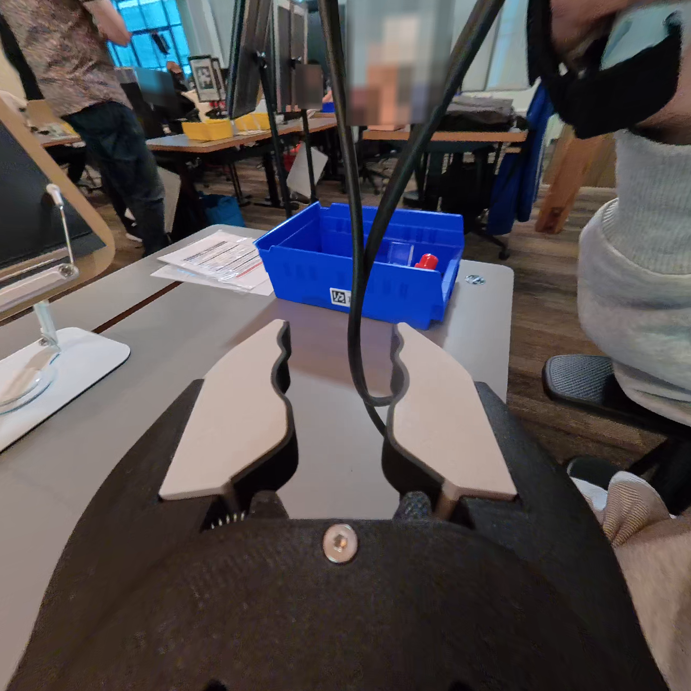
(1) Say the depth of the spot at pixel [305, 384]. Answer in a sentence.
Solution: The camera's distance to the spot at pixel [305, 384] comes out to 0.360m.
(2) between the spot at pixel [430, 665] and the spot at pixel [432, 184] which is further from camera
Answer in a sentence.
Solution: In terms of distance to the camera, between the spot at pixel [430, 665] and the spot at pixel [432, 184] the larger belongs to the spot at pixel [432, 184].
(3) distance camera the spot at pixel [303, 229]
Tell me briefly.
Solution: The camera depth at the spot at pixel [303, 229] is 0.545m.
(4) Which would the camera see as farther away: the spot at pixel [650, 492] or the spot at pixel [43, 397]? Answer in a sentence.
Solution: Ranking the spot at pixel [650, 492] and the spot at pixel [43, 397] by depth, the farther comes out as the spot at pixel [43, 397].
(5) Tell me how far into the scene the spot at pixel [100, 330] sits, measured from the camera. Tell me briefly.
Solution: The spot at pixel [100, 330] is at a depth of 0.459m.
